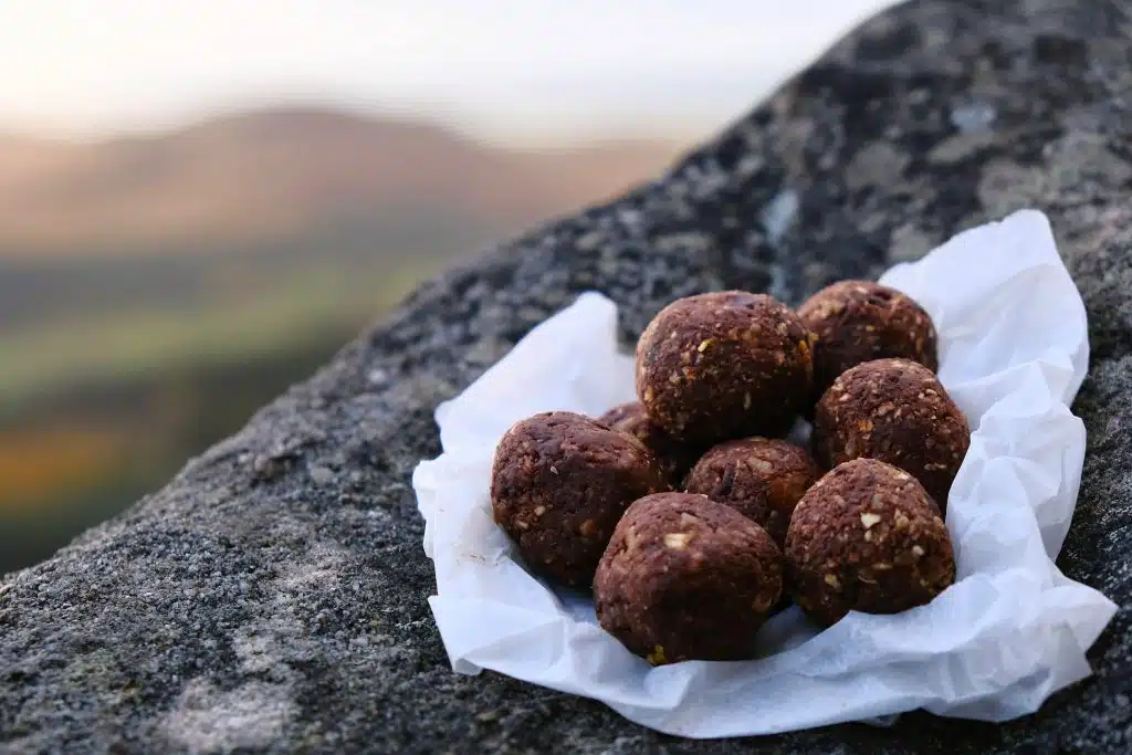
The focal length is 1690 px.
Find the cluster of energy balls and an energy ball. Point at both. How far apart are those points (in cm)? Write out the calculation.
Cluster of energy balls: pixel (736, 478), depth ≈ 33.6 cm
Energy ball: pixel (687, 580), depth ≈ 30.2 cm
Difference across the image ≈ 2.1 cm
Depth difference = 33.6 - 30.2 = 3.4 cm
Straight-line distance = √(difference across the image² + depth difference²) = √(2.1² + 3.4²) = 4.0 cm
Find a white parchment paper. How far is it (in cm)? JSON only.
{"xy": [860, 652], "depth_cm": 30.6}
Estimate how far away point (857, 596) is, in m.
0.309
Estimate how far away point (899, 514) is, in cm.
30.8
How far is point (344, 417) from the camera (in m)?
0.425
